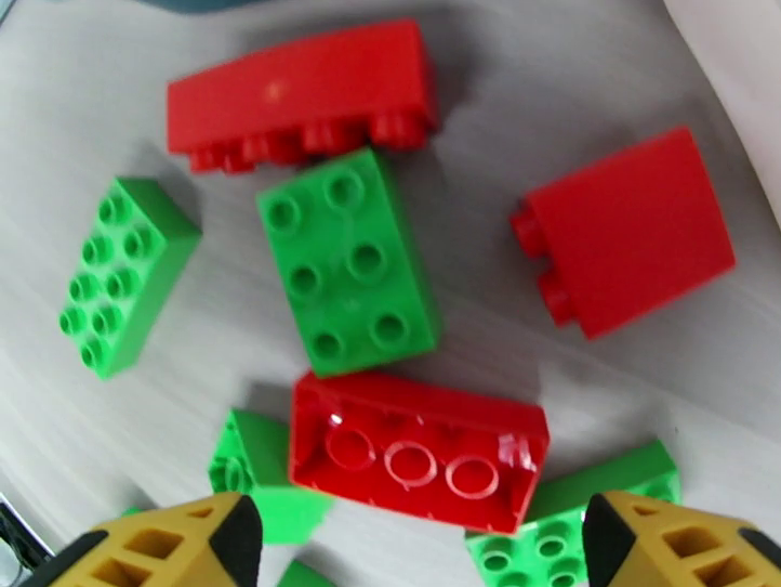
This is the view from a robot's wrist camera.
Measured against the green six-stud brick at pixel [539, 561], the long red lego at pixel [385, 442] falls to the left in the image.
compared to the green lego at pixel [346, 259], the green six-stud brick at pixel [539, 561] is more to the right in this shot.
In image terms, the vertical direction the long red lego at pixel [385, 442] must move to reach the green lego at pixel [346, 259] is up.
